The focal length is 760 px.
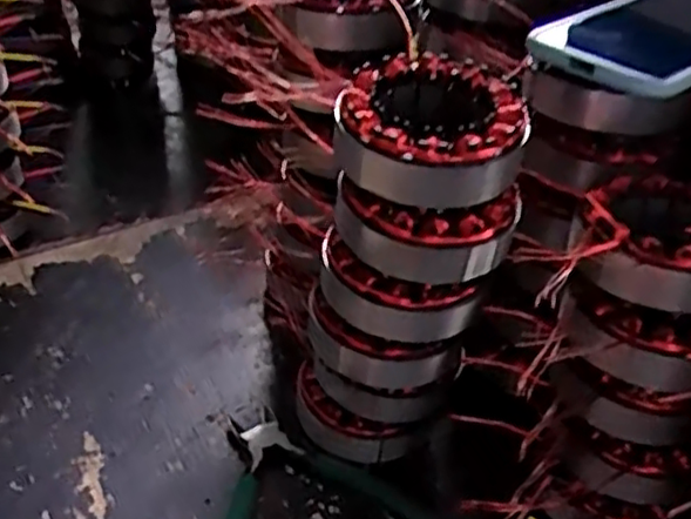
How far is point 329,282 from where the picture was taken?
0.399 meters

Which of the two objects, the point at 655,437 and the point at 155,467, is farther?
the point at 155,467

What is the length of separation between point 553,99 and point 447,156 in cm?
12.4

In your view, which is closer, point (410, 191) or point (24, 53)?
point (410, 191)

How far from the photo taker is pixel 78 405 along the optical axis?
0.487 m

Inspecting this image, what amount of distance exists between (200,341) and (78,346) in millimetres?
87

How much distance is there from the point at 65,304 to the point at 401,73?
33.2cm

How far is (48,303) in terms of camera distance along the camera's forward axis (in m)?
0.571

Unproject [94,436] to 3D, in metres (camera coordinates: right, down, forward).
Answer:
(-0.157, 0.110, 0.466)

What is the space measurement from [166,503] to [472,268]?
22.3 cm

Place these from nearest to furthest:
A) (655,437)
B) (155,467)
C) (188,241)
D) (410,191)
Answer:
(410,191) < (655,437) < (155,467) < (188,241)

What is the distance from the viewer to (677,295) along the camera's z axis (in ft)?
1.161

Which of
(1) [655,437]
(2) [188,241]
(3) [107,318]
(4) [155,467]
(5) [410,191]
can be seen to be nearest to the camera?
(5) [410,191]

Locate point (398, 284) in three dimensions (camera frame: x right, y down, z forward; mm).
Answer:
(26, 13, 373)

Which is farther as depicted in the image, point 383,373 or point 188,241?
point 188,241

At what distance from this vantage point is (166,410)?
49.0 centimetres

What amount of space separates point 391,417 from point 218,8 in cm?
26.3

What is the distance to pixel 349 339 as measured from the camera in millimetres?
400

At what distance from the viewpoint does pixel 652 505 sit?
0.411 metres

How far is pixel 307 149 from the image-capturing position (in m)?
0.489

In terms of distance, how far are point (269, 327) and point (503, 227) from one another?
243mm

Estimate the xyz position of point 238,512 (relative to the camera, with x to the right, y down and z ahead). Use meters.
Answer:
(-0.061, 0.144, 0.427)

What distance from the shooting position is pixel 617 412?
0.382 m
